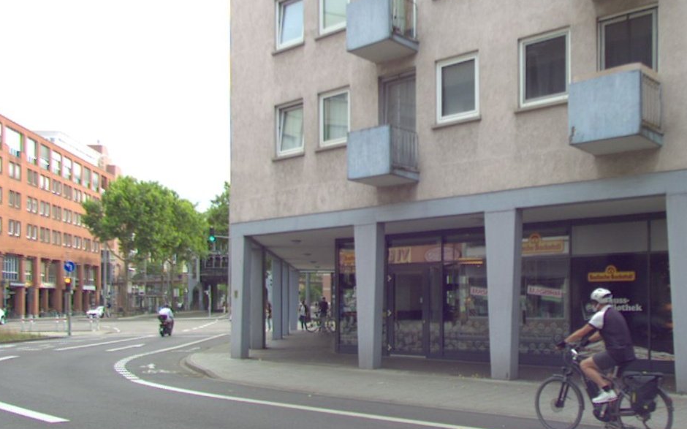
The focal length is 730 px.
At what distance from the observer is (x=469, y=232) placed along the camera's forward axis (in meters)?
18.8

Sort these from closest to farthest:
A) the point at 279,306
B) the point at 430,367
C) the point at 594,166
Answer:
the point at 594,166
the point at 430,367
the point at 279,306

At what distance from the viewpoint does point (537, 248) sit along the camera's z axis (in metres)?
17.2

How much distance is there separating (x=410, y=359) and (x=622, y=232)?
6441mm

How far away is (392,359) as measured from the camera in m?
19.0

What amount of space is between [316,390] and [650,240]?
306 inches

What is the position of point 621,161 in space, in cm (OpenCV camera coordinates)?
(500, -92, 1283)

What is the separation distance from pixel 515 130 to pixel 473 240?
765cm

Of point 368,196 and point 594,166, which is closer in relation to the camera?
point 594,166

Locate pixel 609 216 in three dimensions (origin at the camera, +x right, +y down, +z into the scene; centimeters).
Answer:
(598, 4, 1597)

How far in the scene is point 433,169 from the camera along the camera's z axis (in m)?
15.9

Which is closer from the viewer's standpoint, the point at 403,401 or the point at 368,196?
the point at 403,401

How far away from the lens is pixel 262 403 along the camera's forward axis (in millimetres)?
11709

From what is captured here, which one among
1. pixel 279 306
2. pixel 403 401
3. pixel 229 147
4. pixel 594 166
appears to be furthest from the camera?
pixel 279 306

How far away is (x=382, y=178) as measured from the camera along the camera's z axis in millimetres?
16274

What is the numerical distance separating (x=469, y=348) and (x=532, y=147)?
633cm

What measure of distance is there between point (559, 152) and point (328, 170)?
6.38 metres

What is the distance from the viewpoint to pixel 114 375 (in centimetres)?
1680

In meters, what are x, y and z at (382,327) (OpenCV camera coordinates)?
(0.94, 2.58, 17.02)

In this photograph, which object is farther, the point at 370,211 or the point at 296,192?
the point at 296,192

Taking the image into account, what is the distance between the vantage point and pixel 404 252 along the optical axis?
2327cm

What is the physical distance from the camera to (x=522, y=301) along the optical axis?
14.3 meters

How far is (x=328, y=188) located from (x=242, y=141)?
3.83m
